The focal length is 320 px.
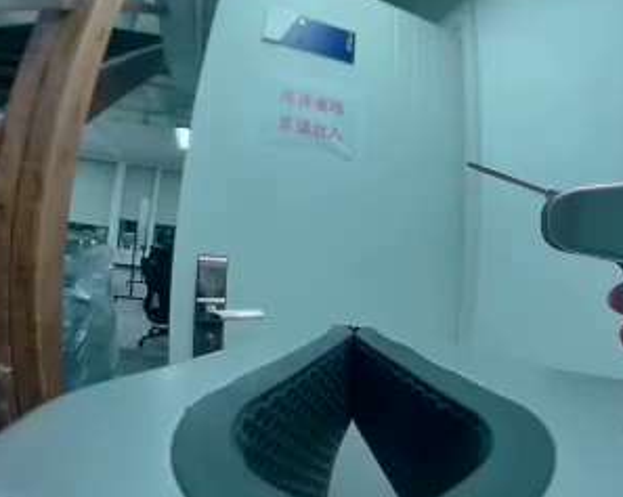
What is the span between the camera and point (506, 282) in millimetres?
828

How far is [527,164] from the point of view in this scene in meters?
0.740

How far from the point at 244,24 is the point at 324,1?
26.3 centimetres

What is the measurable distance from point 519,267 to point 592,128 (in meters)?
0.420

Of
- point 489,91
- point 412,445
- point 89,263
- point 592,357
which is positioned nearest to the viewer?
point 412,445

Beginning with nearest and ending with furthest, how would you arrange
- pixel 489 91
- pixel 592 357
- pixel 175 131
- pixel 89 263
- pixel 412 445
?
pixel 412 445 → pixel 592 357 → pixel 489 91 → pixel 89 263 → pixel 175 131

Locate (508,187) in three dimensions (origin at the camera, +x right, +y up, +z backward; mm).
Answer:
(574, 159, -806)

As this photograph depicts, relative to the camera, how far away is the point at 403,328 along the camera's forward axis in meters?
0.929

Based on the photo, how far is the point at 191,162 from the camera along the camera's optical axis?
702 millimetres

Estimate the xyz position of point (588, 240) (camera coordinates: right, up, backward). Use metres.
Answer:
(0.100, -0.002, -0.091)

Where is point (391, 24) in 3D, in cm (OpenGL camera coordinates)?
(24.7, 70.9, -82.0)

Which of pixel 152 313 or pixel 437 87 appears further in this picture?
pixel 152 313

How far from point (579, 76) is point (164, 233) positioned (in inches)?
171.74

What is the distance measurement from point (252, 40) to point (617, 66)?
0.933 metres

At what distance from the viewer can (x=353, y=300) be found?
867 mm

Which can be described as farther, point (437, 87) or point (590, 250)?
point (437, 87)

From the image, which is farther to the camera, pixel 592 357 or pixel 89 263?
pixel 89 263

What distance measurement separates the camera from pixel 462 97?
0.926 metres

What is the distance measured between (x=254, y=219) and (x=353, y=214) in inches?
10.34

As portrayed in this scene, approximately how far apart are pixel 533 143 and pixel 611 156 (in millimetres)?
225

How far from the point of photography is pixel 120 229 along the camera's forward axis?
4006 mm

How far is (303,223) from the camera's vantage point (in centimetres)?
80.2

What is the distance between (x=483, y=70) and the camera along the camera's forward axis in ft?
2.750
